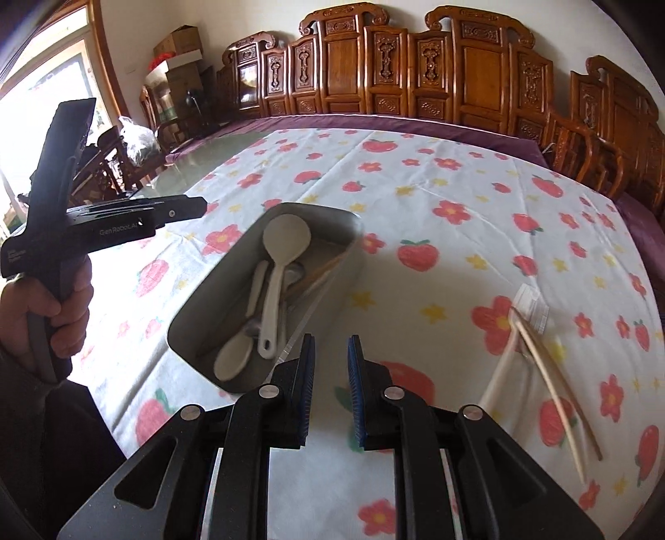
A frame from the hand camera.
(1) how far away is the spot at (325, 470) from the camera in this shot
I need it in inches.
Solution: 6.2 inches
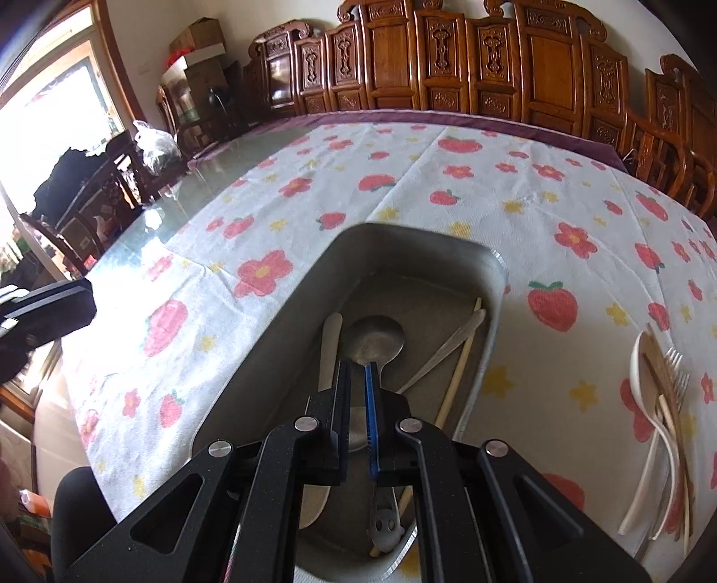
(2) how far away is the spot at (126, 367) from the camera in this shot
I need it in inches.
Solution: 9.1 inches
